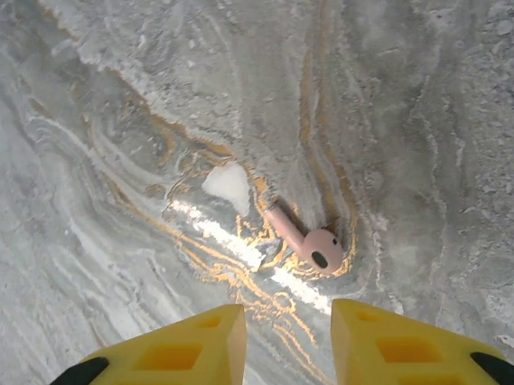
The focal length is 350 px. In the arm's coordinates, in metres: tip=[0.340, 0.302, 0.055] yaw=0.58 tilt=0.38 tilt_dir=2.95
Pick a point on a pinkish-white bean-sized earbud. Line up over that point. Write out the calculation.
Pinkish-white bean-sized earbud: at (320, 248)
Where the gripper would land: (314, 264)
Offset right in the image ≈ 0.002 m
Offset up in the image ≈ 0.006 m
Image right, in the arm's axes = (cos(yaw), sin(yaw)) = (cos(0.58), sin(0.58)) = (0.836, 0.548)
Image up, in the arm's axes = (-sin(yaw), cos(yaw)) = (-0.548, 0.836)
Move = offset right * image right + offset up * image up = 0.002 * (0.836, 0.548) + 0.006 * (-0.548, 0.836) = (-0.002, 0.006) m
Goal = tip + move = (0.340, 0.302) + (-0.002, 0.006) = (0.338, 0.308) m
Distance to move = sqrt((-0.002)^2 + 0.006^2) = 0.006 m
Lined up before moving (within 0.02 m)? 0.006 < 0.02, so yes
